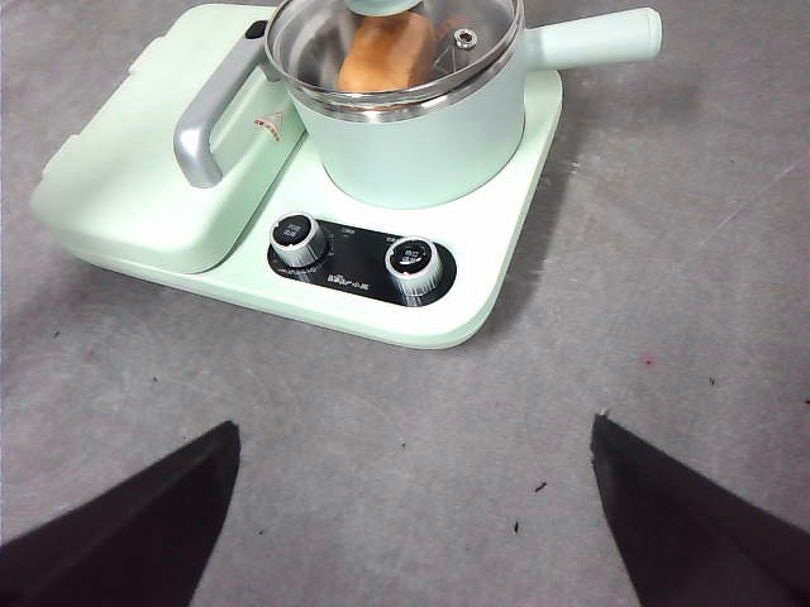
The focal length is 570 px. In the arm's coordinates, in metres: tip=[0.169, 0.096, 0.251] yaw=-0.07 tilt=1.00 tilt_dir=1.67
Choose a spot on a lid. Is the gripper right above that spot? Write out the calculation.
Lid: at (310, 32)
Going straight down, the gripper lands at: (520, 596)
Gap right in the image ≈ -0.090 m
Gap up in the image ≈ 0.308 m
Image right, in the arm's axes = (cos(yaw), sin(yaw)) = (cos(-0.07), sin(-0.07)) = (0.998, -0.070)
Image up, in the arm's axes = (-sin(yaw), cos(yaw)) = (0.070, 0.998)
Move = gap right * image right + gap up * image up = -0.090 * (0.998, -0.070) + 0.308 * (0.070, 0.998) = (-0.068, 0.314) m
New position = tip + move = (0.169, 0.096) + (-0.068, 0.314) = (0.101, 0.410) m
Distance to move = sqrt((-0.068)^2 + 0.314^2) = 0.321 m
Lined up (within 0.02 m)? 0.321 >= 0.02, so no
